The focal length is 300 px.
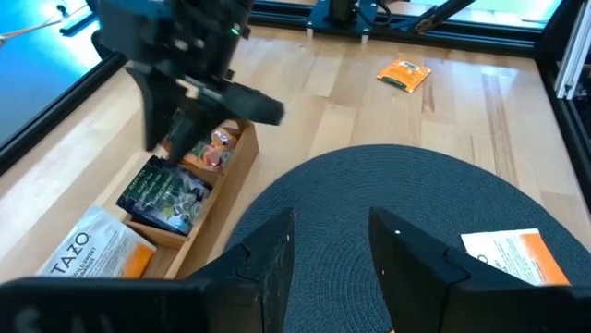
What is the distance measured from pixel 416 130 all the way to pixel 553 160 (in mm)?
176

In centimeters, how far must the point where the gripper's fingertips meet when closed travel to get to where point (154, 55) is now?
19.4

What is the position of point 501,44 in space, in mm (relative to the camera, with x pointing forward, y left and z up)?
(527, -364, 222)

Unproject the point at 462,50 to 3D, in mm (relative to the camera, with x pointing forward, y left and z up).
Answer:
(549, -304, 220)

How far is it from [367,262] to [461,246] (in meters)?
0.101

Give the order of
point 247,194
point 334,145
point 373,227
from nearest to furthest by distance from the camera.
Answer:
1. point 373,227
2. point 247,194
3. point 334,145

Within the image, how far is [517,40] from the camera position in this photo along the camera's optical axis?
0.535 metres

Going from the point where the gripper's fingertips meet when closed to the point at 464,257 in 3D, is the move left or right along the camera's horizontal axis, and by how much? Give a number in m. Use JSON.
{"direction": "right", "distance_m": 0.028}

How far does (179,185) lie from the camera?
311mm

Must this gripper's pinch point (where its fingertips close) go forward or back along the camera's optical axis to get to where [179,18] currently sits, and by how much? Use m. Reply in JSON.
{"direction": "forward", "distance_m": 0.108}

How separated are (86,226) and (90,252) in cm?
2.3

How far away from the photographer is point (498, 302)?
0.145 ft

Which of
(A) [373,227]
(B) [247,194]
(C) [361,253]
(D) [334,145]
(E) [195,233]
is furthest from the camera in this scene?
(D) [334,145]

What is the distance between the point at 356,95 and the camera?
1.556ft

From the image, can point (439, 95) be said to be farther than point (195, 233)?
Yes

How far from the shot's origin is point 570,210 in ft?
1.127

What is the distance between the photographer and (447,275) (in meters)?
0.060

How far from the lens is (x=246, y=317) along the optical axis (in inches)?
1.99

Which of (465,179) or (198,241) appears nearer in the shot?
(198,241)

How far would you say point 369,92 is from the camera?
1.569 ft

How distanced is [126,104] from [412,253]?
1.715ft

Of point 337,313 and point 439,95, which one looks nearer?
point 337,313

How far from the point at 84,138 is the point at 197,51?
0.312 m

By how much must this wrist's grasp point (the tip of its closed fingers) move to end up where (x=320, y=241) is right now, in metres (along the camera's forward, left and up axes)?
(0.219, -0.015, -0.060)

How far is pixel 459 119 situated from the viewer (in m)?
0.437

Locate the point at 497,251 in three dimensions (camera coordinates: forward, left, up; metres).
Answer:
(0.310, -0.209, -0.085)

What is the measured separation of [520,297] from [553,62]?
0.640m
